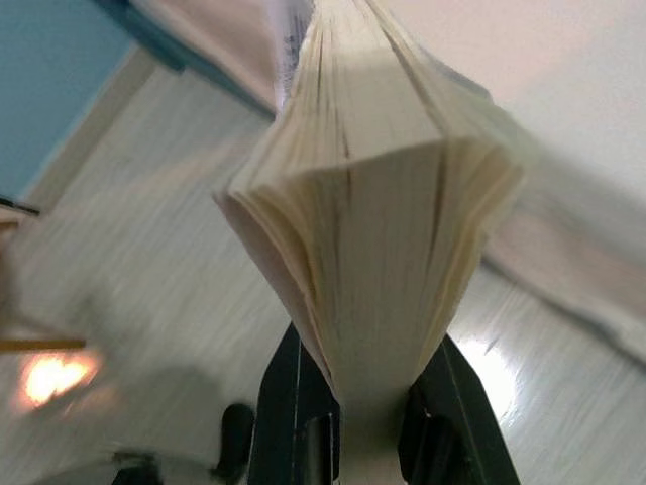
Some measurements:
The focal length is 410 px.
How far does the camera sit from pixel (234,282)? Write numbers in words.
Seventy-five centimetres.
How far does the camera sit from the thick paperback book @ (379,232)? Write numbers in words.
Six centimetres.
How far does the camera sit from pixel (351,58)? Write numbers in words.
Seven centimetres.
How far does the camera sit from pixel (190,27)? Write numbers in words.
Forty-one centimetres.
